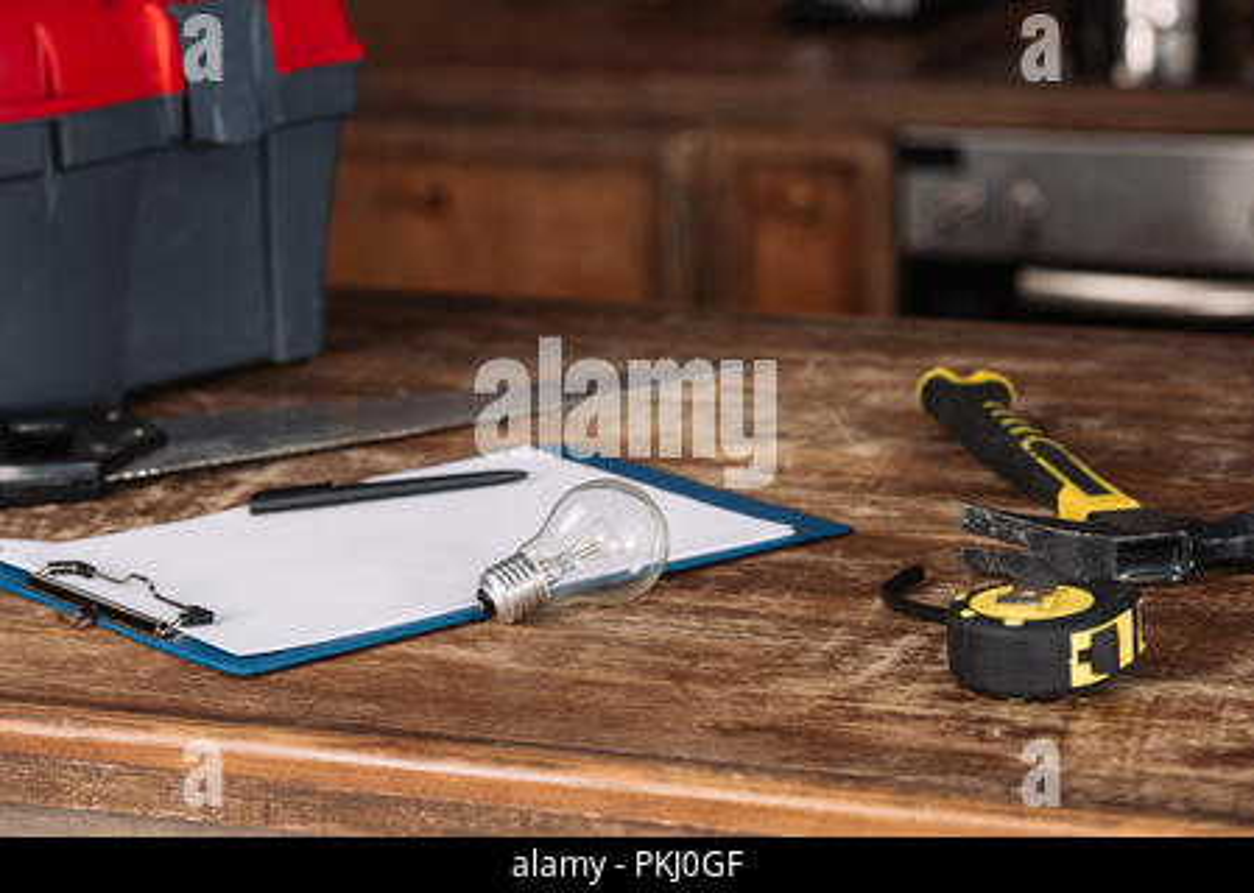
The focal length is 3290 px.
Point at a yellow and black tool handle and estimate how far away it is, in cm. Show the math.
Position in the image: (1018, 445)
Opposite edges: (925, 372), (1132, 509)
Apparent size = sqrt((1132 - 925)^2 + (509 - 372)^2) = 248 px
Physical size ≈ 11.3 cm
Depth = focal length * physical size / apparent size = 3290 * 11.3 / 248 = 149.9 cm
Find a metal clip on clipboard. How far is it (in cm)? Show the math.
Position in the image: (107, 606)
Opposite edges: (32, 576), (210, 623)
Apparent size = sqrt((210 - 32)^2 + (623 - 576)^2) = 184 px
Physical size ≈ 7.6 cm
Depth = focal length * physical size / apparent size = 3290 * 7.6 / 184 = 135.9 cm
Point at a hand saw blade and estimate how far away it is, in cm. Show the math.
Position in the image: (325, 425)
Opposite edges: (107, 475), (582, 397)
Apparent size = sqrt((582 - 107)^2 + (475 - 397)^2) = 481 px
Physical size ≈ 23.4 cm
Depth = focal length * physical size / apparent size = 3290 * 23.4 / 481 = 160.1 cm
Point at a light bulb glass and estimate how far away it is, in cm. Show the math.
Position in the image: (585, 553)
Opposite edges: (484, 601), (660, 514)
Apparent size = sqrt((660 - 484)^2 + (601 - 514)^2) = 196 px
Physical size ≈ 8.0 cm
Depth = focal length * physical size / apparent size = 3290 * 8.0 / 196 = 134.3 cm
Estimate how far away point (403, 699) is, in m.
1.262
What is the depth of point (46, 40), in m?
1.558
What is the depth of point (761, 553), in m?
1.403
